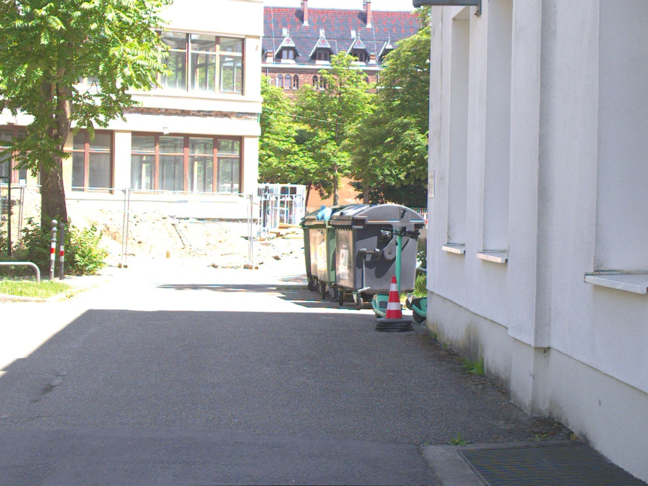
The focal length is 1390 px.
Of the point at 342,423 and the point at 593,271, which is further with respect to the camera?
the point at 342,423

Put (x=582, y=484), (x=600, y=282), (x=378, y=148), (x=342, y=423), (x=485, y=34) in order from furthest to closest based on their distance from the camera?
(x=378, y=148)
(x=485, y=34)
(x=342, y=423)
(x=600, y=282)
(x=582, y=484)

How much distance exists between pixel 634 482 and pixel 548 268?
219cm

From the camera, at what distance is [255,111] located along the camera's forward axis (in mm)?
58432

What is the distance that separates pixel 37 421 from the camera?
367 inches

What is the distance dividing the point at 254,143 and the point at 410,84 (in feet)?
41.0

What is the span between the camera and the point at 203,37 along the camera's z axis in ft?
188

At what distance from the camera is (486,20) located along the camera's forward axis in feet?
40.8

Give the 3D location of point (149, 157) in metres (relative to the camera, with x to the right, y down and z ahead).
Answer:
(-8.66, -4.20, 68.73)

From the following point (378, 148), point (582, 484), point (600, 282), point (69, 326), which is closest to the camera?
point (582, 484)

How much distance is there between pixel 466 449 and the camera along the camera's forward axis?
840 cm

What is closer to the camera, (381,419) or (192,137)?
(381,419)

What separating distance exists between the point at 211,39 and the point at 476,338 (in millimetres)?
47462

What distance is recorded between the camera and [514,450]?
27.7ft

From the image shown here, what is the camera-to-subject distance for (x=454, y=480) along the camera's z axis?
24.8 ft

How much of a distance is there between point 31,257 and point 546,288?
18901 millimetres

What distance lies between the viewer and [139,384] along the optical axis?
441 inches

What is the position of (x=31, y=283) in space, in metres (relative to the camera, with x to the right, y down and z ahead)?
(-4.49, 0.62, 21.23)

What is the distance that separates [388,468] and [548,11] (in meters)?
3.37

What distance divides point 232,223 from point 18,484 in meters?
39.7

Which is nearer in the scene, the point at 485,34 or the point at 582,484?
the point at 582,484

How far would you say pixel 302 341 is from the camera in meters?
14.6

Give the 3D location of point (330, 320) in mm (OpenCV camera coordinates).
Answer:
(75, 943, 16906)
